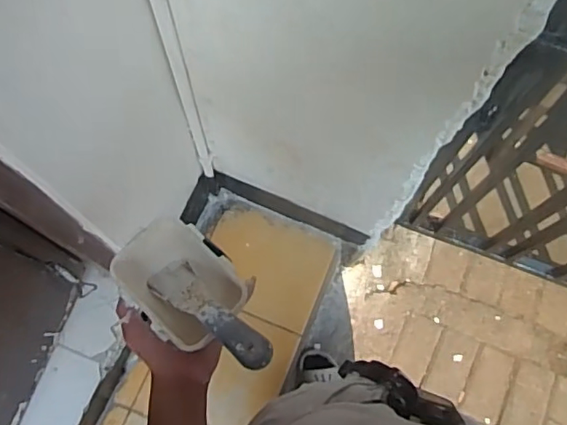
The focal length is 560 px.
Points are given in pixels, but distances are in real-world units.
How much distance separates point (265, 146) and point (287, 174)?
3.75 inches

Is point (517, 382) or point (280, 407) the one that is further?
point (517, 382)

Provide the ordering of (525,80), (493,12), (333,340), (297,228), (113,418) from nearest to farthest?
(493,12)
(525,80)
(113,418)
(297,228)
(333,340)

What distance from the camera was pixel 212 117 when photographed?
1003 mm

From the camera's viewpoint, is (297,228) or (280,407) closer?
(280,407)

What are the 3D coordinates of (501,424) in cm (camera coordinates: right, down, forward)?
(56.1, 54.7, 144.5)

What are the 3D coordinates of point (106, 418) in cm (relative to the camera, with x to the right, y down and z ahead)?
(-37.8, 44.1, 119.8)

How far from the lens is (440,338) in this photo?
153.4 centimetres

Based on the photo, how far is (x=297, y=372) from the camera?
146.5 centimetres

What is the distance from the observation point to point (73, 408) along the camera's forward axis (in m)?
1.097

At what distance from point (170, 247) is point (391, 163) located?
38.2 centimetres

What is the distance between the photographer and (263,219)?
136.1 cm

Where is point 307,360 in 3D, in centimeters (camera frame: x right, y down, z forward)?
(6.4, 39.5, 149.3)

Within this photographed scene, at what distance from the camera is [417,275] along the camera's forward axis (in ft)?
5.254

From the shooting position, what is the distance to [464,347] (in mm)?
1517

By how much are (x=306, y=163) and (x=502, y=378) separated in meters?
0.884

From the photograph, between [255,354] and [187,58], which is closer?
[255,354]

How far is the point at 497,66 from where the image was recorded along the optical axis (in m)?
0.573

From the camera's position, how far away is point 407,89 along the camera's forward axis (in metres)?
0.665

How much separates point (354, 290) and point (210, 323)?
1020 millimetres

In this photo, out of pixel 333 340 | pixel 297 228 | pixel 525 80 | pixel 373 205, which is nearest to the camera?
pixel 525 80

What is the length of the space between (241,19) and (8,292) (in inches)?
21.60

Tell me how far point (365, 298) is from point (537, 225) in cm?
49.7
